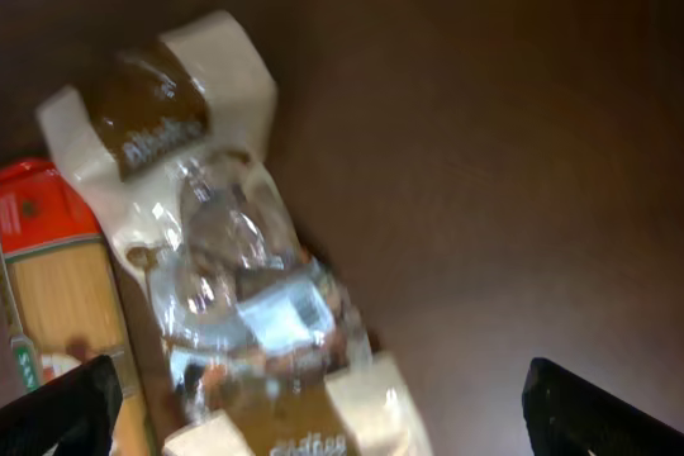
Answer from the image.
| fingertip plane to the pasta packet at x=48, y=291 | 5.9 inches |
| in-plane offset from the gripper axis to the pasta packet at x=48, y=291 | Left by 7.0 inches / down by 3.0 inches |
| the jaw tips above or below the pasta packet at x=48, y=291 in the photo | Below |
